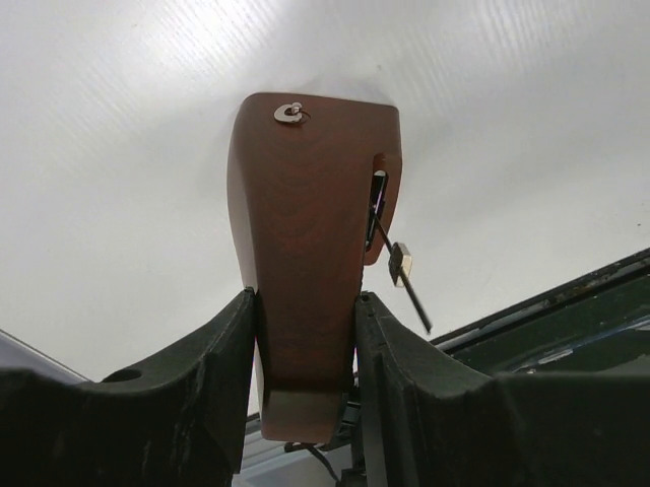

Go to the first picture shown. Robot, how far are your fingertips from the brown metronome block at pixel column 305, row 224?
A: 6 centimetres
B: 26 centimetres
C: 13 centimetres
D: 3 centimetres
D: 3 centimetres
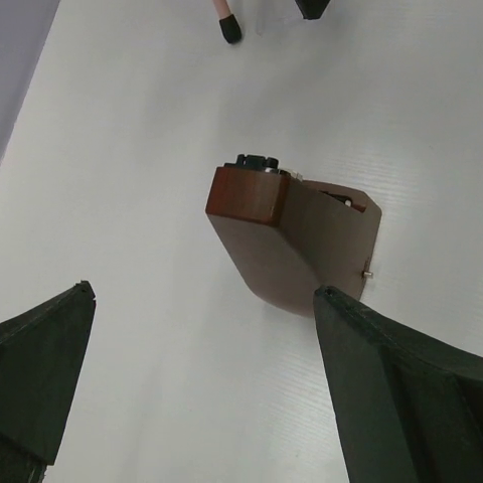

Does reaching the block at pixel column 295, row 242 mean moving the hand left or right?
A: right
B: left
A: right
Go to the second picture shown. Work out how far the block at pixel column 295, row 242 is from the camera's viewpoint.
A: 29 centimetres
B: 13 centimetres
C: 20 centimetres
C: 20 centimetres
